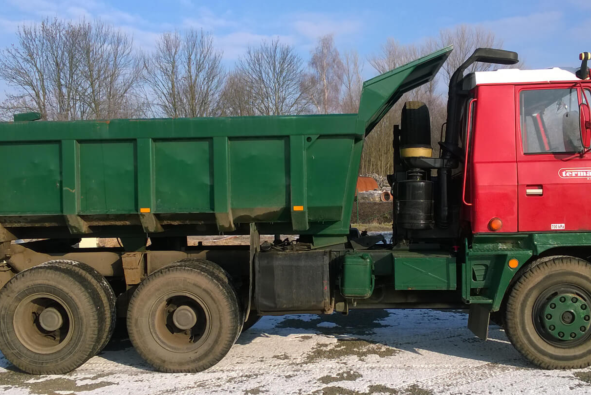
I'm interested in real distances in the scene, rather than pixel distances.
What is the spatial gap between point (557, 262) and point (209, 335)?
362 cm

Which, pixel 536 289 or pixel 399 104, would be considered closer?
pixel 536 289

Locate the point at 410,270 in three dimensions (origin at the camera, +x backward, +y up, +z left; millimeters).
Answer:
(-5298, -769, -1210)

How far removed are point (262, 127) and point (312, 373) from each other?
2565mm

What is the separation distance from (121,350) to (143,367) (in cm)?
81

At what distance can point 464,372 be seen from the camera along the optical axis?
508 centimetres

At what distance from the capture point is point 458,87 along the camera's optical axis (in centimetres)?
572

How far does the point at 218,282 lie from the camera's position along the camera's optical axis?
16.9 ft

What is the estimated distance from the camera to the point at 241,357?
18.7 ft

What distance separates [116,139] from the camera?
518 centimetres

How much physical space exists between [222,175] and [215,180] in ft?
0.27

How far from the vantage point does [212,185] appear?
17.1ft

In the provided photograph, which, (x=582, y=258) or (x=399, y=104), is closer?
(x=582, y=258)

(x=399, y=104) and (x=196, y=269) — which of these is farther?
(x=399, y=104)

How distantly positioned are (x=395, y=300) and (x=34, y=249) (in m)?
4.44

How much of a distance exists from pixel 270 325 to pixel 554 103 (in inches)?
176

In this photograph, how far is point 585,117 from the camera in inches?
197

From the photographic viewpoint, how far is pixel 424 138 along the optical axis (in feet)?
18.3

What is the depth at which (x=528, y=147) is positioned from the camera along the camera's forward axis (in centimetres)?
509

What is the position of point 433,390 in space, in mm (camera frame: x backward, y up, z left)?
(-4615, -1773, -1264)

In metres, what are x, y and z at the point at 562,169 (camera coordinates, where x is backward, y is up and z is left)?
(-5.01, 0.28, -2.65)
